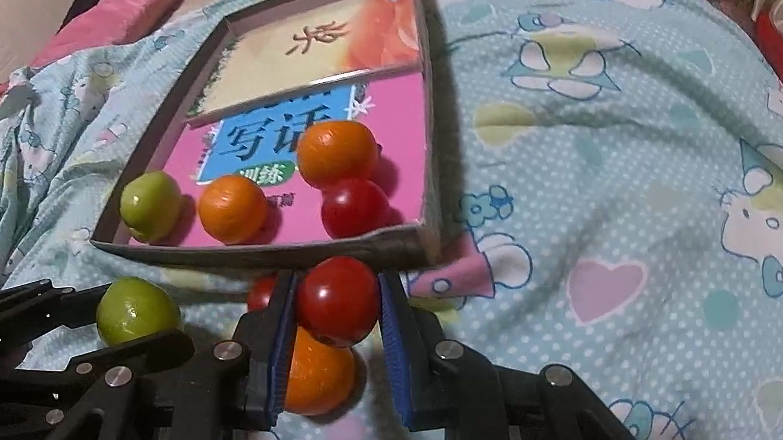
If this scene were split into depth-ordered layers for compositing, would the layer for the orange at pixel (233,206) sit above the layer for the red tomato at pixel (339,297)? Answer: no
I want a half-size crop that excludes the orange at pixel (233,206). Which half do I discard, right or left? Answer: left
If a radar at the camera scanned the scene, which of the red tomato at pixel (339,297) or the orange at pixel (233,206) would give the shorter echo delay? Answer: the red tomato
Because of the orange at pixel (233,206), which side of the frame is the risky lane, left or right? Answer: left
